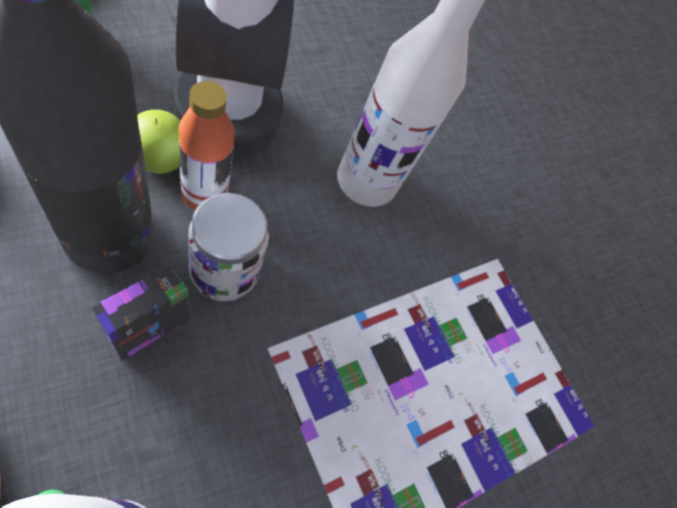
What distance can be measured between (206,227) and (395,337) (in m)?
0.234

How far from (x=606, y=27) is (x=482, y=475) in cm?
76.2

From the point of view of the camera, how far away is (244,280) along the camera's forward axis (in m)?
0.499

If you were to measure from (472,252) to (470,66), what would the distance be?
0.304m

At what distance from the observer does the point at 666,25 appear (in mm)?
937

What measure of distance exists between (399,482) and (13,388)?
35.6 cm

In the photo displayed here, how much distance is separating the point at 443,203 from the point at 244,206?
0.283 metres

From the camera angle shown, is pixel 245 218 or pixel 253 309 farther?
pixel 253 309

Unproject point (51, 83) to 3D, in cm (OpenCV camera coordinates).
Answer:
(-16.4, -9.7, 30.6)

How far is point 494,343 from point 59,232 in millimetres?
448

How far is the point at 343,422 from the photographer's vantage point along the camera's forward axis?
0.518m

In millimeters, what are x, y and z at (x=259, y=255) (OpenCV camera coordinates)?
(-71, 2, 477)

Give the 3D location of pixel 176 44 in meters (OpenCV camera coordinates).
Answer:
(-0.147, -0.190, 0.486)

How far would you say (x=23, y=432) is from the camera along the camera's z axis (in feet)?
1.480

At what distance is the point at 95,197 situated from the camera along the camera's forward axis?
15.74 inches

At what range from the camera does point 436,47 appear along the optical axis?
438 mm

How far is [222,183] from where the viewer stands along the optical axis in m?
0.539

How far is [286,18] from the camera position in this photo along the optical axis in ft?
1.615

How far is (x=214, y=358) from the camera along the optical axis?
51.4cm
